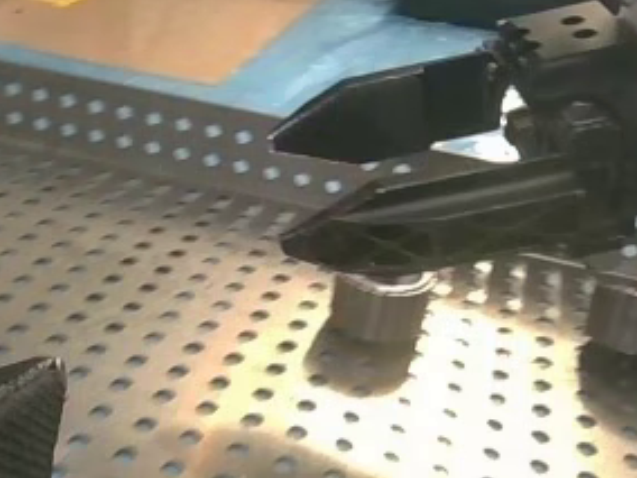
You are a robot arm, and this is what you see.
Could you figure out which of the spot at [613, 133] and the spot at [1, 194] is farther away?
the spot at [1, 194]

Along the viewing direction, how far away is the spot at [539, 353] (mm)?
roughly 321 mm

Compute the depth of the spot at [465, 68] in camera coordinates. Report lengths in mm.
roughly 287 mm

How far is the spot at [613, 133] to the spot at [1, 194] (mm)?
roughly 254 mm

